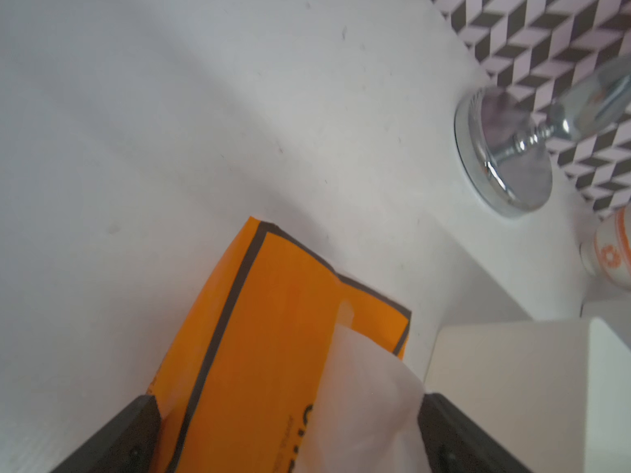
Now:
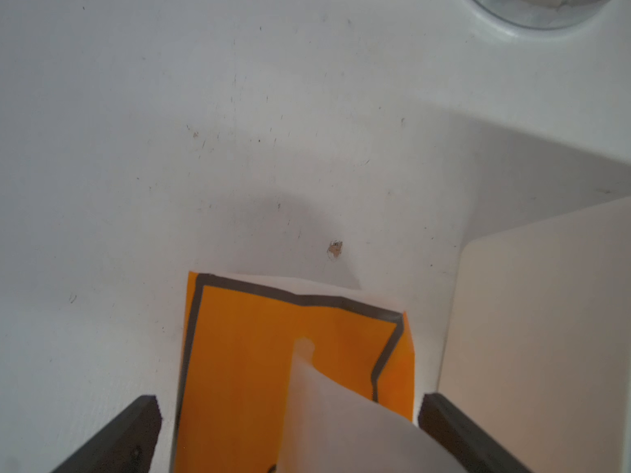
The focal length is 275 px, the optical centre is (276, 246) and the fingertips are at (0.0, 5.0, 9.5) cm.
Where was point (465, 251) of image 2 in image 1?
[441, 333]
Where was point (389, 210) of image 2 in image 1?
[399, 279]
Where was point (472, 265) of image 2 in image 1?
[446, 344]
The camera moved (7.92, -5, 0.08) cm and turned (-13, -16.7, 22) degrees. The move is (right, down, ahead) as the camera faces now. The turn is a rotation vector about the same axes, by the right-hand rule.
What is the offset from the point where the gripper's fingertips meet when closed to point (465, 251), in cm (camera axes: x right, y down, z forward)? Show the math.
In image 1: (441, 333)
Lens distortion: small
Without the rotation = (441, 333) rotated by (13, 16.7, -22) degrees = (586, 182)
Parallax in x = 586 - 465 = 121 px
Pixels from centre = 586 - 276 = 310 px
Depth = (focal length · move right - pixels from centre · move ahead) / parallax = (275 · 7.92 - 310 · 0.08) / 121 = (2178 - 24.8) / 121 = 2153.2 / 121 = 17.8 cm
Right of the camera ≈ 12.1 cm
Down from the camera ≈ 0.2 cm
From the fingertips = (right, down, depth) - fingertips = (12.1, 0.2, 17.8) - (0.0, 5.0, 9.5) = (12.1, -4.8, 8.3) cm
Between the fingers? no
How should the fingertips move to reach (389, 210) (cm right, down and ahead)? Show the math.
In image 1: (399, 279)
Lens distortion: small
Without the rotation = (399, 279) rotated by (13, 16.7, -22) degrees = (507, 140)
Parallax in x = 507 - 389 = 118 px
Pixels from centre = 507 - 276 = 231 px
Depth = (focal length · move right - pixels from centre · move ahead) / parallax = (275 · 7.92 - 231 · 0.08) / 118 = (2178 - 18.48) / 118 = 2159.52 / 118 = 18.3 cm
Right of the camera = (x - centre x) · depth / focal length = (389 - 276) · 18.3 / 275 = 7.5 cm
Down from the camera = (y - centre y) · depth / focal length = (210 - 246) · 18.3 / 275 = -2.4 cm
From the fingertips = (right, down, depth) - fingertips = (7.5, -2.4, 18.3) - (0.0, 5.0, 9.5) = (7.5, -7.4, 8.8) cm
Between the fingers? no
